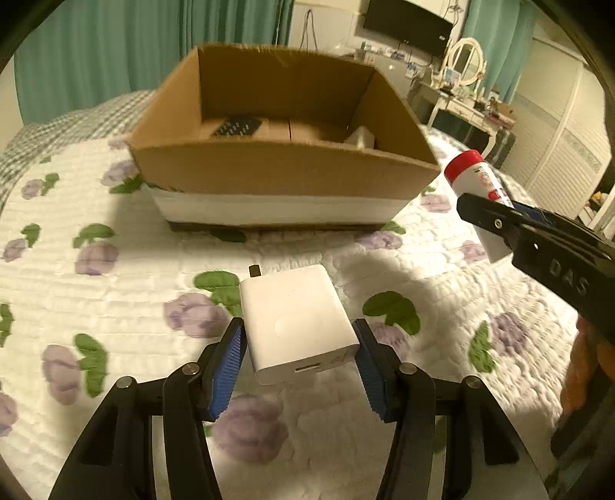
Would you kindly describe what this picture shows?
A gripper with black and blue fingers is around a white block above a floral quilt, with an open cardboard box behind it and another black gripper arm holding a red-capped white container on the right.

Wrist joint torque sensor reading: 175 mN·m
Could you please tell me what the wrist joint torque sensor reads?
The wrist joint torque sensor reads 175 mN·m.

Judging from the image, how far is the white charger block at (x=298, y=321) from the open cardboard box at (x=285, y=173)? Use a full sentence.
The white charger block at (x=298, y=321) and the open cardboard box at (x=285, y=173) sit about 8.7 centimetres from each other.

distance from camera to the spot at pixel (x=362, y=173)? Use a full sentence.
In camera coordinates, the spot at pixel (x=362, y=173) has a depth of 14.2 centimetres.

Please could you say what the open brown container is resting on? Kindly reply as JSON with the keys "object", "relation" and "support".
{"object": "open cardboard box", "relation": "on", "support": "floral quilted bedspread"}

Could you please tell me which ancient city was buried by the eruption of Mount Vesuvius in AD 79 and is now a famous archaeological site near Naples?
Pompeii

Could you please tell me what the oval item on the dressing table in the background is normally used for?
Looking at one's reflection

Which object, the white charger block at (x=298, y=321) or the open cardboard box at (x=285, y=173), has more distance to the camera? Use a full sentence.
Of the two, the white charger block at (x=298, y=321) and the open cardboard box at (x=285, y=173), the farther is the open cardboard box.

